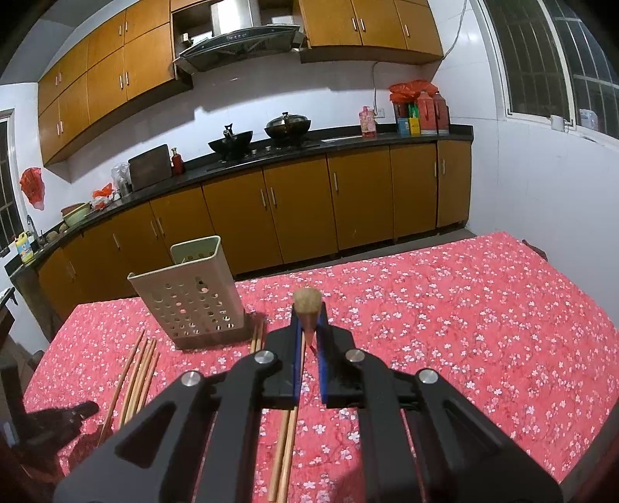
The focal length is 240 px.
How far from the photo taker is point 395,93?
61.55 inches

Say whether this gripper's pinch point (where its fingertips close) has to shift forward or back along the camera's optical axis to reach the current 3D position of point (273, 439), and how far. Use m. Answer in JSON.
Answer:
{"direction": "forward", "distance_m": 0.058}

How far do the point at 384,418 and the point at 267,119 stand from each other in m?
1.95

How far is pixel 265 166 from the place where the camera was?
1.28 metres

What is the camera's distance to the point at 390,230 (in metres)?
1.60

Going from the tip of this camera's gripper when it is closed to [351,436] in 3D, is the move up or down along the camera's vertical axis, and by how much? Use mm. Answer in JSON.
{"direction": "down", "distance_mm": 145}

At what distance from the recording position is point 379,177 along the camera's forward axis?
140.7 centimetres

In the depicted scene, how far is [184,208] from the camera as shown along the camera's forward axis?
1299mm

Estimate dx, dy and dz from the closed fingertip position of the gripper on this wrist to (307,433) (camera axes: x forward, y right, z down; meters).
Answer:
(0.061, -0.002, 0.147)

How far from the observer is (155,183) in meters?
1.62

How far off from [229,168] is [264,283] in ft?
3.40

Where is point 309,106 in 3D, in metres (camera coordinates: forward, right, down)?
(1.635, 0.005, -1.151)

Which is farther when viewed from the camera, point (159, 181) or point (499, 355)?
point (159, 181)

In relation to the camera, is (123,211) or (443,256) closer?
(443,256)

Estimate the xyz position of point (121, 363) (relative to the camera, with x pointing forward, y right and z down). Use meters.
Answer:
(0.277, -0.320, 0.191)

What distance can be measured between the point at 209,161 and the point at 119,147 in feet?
3.12

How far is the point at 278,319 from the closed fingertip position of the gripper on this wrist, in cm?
23.6

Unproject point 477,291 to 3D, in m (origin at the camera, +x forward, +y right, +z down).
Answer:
(0.322, 0.282, 0.065)

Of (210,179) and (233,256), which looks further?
(233,256)

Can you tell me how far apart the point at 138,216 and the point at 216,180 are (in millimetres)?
607

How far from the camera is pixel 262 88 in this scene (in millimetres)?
1513

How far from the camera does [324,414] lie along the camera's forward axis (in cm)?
20.8

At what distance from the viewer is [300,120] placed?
137.1 cm

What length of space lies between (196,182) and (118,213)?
64.7cm

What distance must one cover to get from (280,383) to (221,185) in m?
1.38

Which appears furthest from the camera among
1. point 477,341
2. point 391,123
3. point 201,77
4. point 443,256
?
point 391,123

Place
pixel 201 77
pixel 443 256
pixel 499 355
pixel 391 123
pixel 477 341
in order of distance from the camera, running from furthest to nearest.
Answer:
pixel 391 123
pixel 201 77
pixel 443 256
pixel 477 341
pixel 499 355
